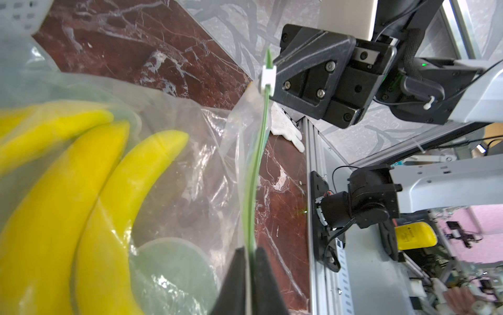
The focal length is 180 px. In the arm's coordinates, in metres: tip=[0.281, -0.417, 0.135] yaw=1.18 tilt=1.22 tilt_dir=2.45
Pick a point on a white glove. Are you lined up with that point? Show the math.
White glove: at (283, 128)
Spot straight below the gripper: (169, 274)
Error right in the image ≈ 0.192 m
Error up in the image ≈ 0.293 m
Image right, in the arm's axes = (cos(yaw), sin(yaw)) = (cos(1.18), sin(1.18)) = (0.381, 0.925)
Image up, in the arm's axes = (-sin(yaw), cos(yaw)) = (-0.925, 0.381)
Move = error right × image right + error up × image up = 0.192 × (0.381, 0.925) + 0.293 × (-0.925, 0.381) = (-0.198, 0.289) m
Target = tip + move = (0.281, -0.417) + (-0.198, 0.289) = (0.083, -0.128) m
Length of the move = √((-0.198)² + 0.289²) = 0.350 m
Lined up (within 0.02 m)? 0.350 ≥ 0.02, so no
